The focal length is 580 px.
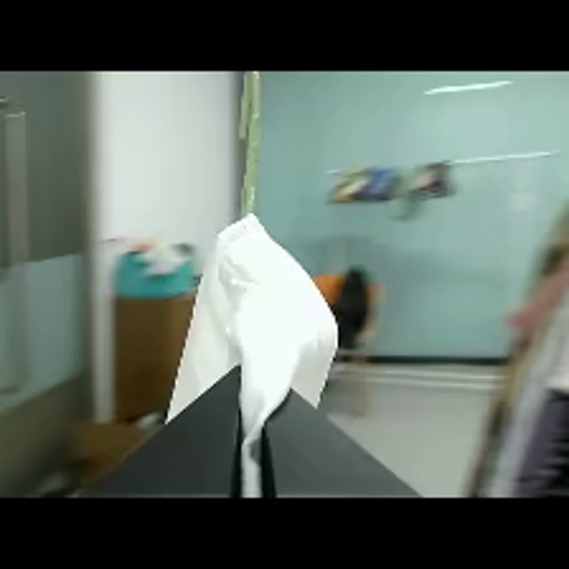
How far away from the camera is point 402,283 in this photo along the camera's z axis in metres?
3.28

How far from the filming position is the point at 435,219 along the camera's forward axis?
3173 millimetres

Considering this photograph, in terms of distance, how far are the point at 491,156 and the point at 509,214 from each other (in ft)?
1.04

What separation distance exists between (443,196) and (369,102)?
0.65 meters

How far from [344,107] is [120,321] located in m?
1.83

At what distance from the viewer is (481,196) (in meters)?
3.09

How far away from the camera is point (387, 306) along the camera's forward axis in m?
3.33

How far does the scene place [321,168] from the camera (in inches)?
130.13

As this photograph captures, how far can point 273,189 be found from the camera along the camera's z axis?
3414 millimetres

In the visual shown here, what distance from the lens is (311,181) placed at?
3.33 m

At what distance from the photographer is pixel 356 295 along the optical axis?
9.753ft

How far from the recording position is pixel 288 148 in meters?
3.35

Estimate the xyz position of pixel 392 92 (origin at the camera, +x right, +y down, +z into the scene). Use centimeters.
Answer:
(77.8, -118.0, 312.2)

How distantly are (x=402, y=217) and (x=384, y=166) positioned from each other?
29.5 cm

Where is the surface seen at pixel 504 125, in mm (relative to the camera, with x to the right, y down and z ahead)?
(1314, -959, 2990)

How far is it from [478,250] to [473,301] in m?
0.28

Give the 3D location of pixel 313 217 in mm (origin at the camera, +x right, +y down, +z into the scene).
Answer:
(385, -554, 3363)

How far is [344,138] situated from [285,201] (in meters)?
0.48
